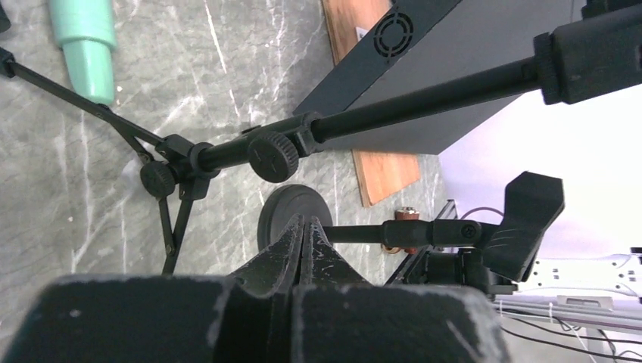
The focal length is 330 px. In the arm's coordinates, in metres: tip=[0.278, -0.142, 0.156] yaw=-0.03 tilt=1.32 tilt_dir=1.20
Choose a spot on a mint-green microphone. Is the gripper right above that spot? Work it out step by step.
Mint-green microphone: at (81, 17)
Where the gripper would land: (153, 238)
Offset right in the picture: about -0.077 m
Offset up in the picture: about 0.121 m
Picture right, in the arm's axes = (cos(yaw), sin(yaw)) = (cos(-0.03), sin(-0.03)) = (1.000, -0.030)
Picture up, in the arm's axes = (-sin(yaw), cos(yaw)) = (0.030, 1.000)
Move = offset right * picture right + offset up * picture up = -0.077 * (1.000, -0.030) + 0.121 * (0.030, 1.000) = (-0.073, 0.123) m
Goal = tip + move = (0.278, -0.142) + (-0.073, 0.123) = (0.205, -0.019) m
Length of the move = sqrt((-0.073)^2 + 0.123^2) = 0.143 m
Lined up (within 0.02 m)? 0.143 >= 0.02, so no
